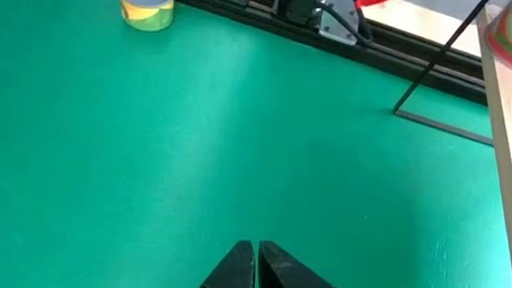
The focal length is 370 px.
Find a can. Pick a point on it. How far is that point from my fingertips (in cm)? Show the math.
Where the fingertips would meet: at (263, 262), depth: about 10.9 cm
Can: at (152, 15), depth: about 42.7 cm
Ahead = object depth - fingertip depth = 42.7 - 10.9 = 31.8 cm
Right of the fingertips: about -10.0 cm
Down from the fingertips: about -23.5 cm
Straight-line distance = sqrt(ahead^2 + right^2 + down^2) = sqrt(31.8^2 + (-10.0)^2 + (-23.5)^2) = 40.8 cm
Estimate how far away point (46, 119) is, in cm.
36.0
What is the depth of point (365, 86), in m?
0.464
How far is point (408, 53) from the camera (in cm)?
48.7
